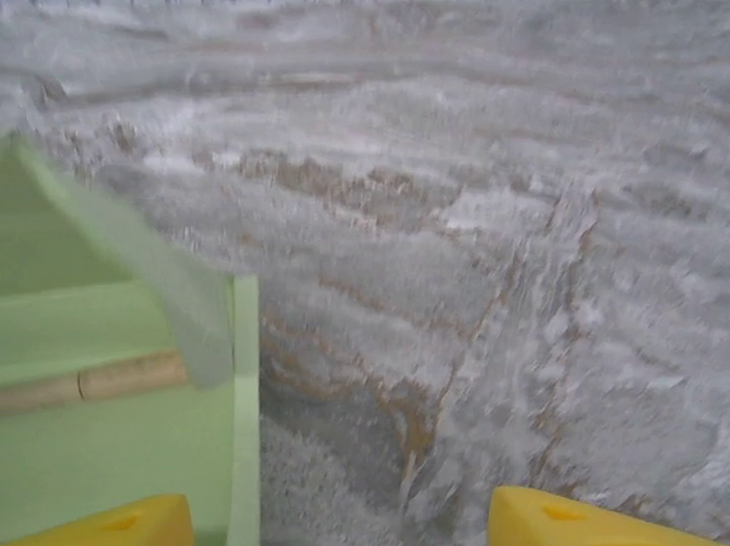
Input: How much left-right adjustment before the fingers are lined up with the thin tan stick at (x=156, y=371)?
Output: left by 6.9 cm
Input: How far to go forward till I'm level with the thin tan stick at (x=156, y=371)?
Output: 11.2 cm
